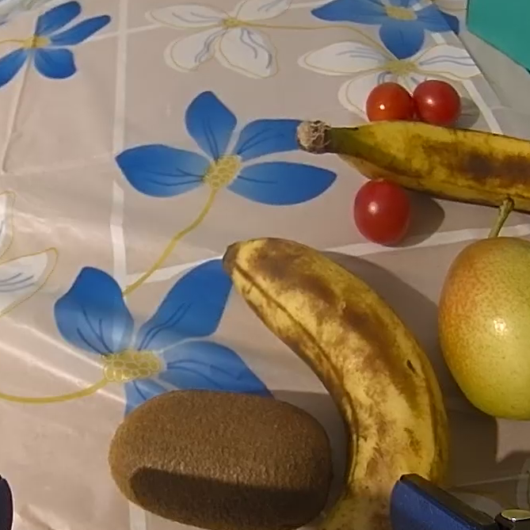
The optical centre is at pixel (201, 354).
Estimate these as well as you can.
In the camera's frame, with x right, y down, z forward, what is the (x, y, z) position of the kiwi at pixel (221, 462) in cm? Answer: 0.7, 3.7, 17.4
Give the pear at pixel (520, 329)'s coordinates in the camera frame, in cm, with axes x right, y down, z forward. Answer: 9.8, -0.2, 16.2
